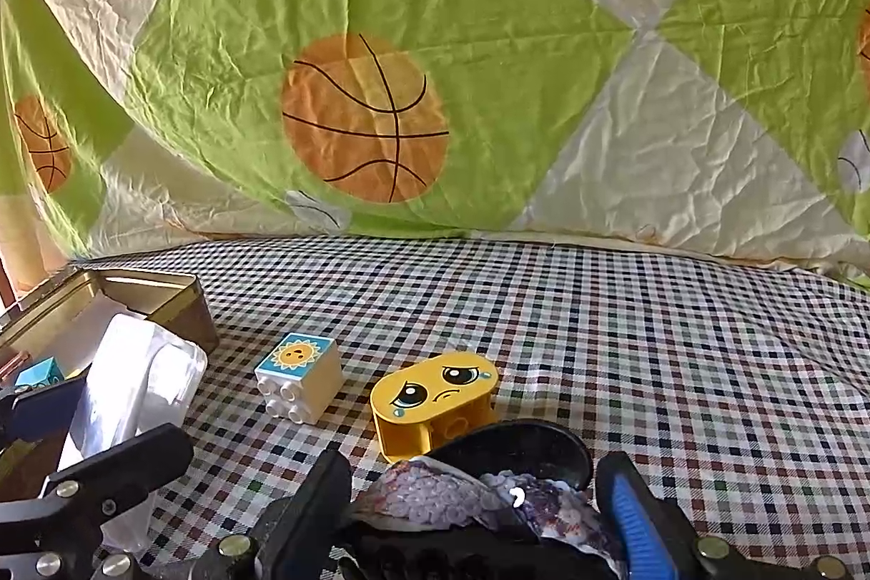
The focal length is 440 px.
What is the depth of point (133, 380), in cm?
11.6
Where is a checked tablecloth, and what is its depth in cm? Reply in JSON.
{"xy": [716, 422], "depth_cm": 21.4}
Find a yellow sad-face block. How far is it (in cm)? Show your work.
Position in the image: (433, 410)
Opposite edges: (375, 424), (498, 380)
Size in the image = sqrt((498 - 375)**2 + (424 - 380)**2) = 131 px
Actual size ~ 5.9 cm
Distance from the camera = focal length * actual size / size in the image = 440 * 5.9 / 131 = 19.8 cm
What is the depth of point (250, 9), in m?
0.274
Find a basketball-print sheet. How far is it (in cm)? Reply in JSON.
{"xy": [467, 64], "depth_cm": 30.4}
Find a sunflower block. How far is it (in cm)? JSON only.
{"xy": [297, 375], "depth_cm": 20.7}
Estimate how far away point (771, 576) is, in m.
0.063
